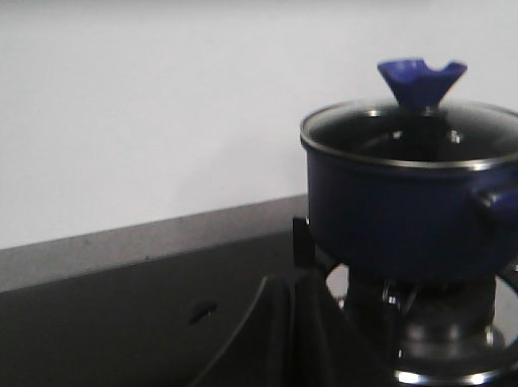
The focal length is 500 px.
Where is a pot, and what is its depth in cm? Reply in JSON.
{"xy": [421, 196], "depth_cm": 30.0}
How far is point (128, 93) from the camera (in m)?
0.53
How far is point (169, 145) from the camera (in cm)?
56.0
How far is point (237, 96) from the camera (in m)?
0.57
